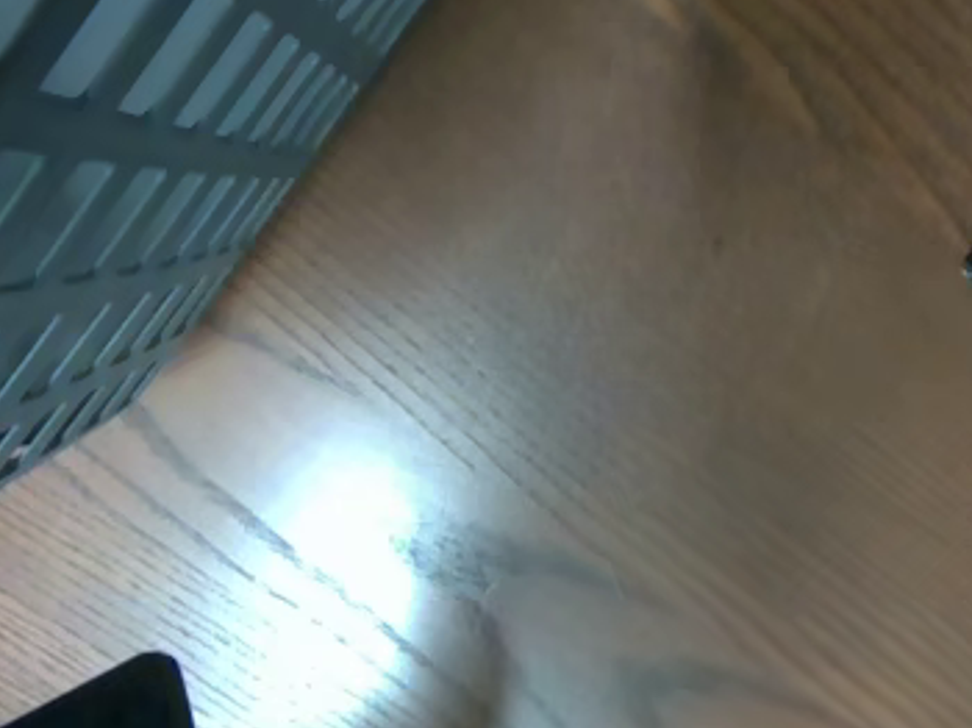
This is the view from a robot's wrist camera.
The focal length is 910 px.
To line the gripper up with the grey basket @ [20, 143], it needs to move 8.8 centimeters to the left.
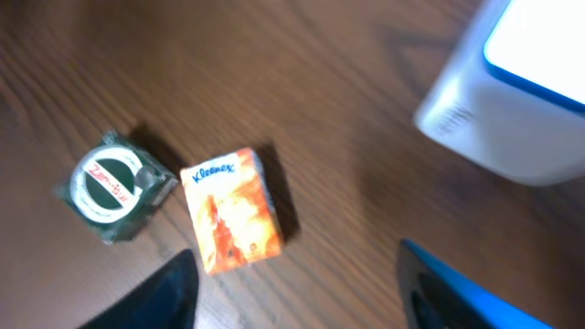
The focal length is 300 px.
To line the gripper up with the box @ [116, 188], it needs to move 12.5 centimeters to the left.
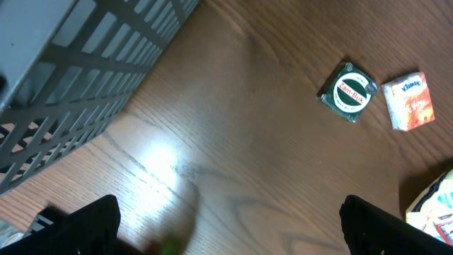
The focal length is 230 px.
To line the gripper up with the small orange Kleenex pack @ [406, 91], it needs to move 25.2 centimeters to the right.
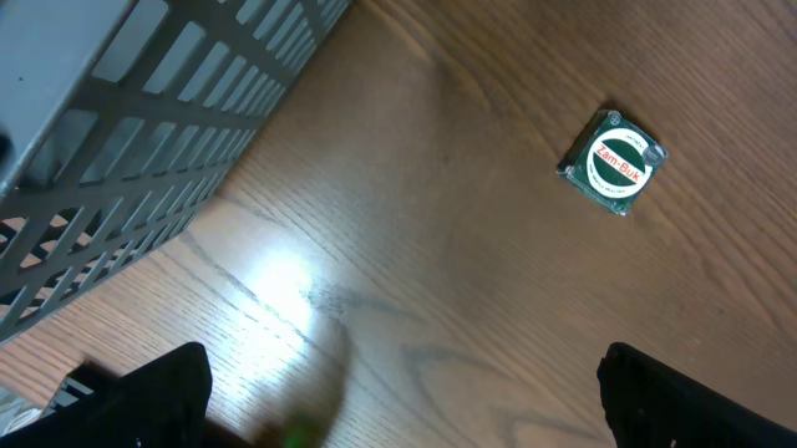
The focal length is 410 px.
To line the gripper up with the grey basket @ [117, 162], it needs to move 10.3 centimeters to the left.
